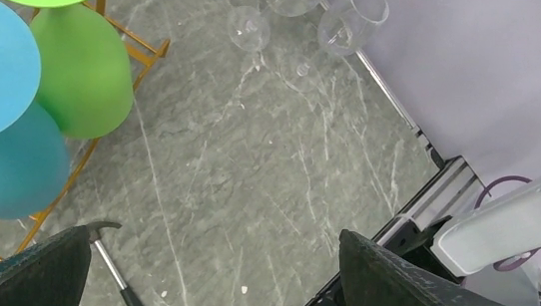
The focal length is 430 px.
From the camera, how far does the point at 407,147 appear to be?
774mm

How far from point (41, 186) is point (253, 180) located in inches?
14.00

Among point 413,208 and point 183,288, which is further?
point 413,208

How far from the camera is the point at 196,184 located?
572 mm

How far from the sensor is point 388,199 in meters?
0.714

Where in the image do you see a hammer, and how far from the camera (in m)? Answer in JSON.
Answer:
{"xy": [131, 294], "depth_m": 0.481}

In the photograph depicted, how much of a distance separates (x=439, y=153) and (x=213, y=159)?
472 millimetres

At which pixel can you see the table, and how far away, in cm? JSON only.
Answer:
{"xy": [277, 174], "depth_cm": 63.4}

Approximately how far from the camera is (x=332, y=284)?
615mm

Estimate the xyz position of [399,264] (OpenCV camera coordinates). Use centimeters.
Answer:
(3.3, 2.9, 11.1)

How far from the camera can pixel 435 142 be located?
0.830 metres

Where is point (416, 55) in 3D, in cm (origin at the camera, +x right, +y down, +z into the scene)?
(24.8, -16.5, 77.7)

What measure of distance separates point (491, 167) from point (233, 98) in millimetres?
478

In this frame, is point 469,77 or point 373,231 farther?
point 469,77

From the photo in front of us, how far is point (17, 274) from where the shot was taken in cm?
9.3

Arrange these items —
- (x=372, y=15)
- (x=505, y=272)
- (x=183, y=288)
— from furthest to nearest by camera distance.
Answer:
1. (x=505, y=272)
2. (x=372, y=15)
3. (x=183, y=288)

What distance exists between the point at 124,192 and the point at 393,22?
53.8cm

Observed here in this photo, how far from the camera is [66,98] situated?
289 mm

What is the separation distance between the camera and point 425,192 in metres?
0.758
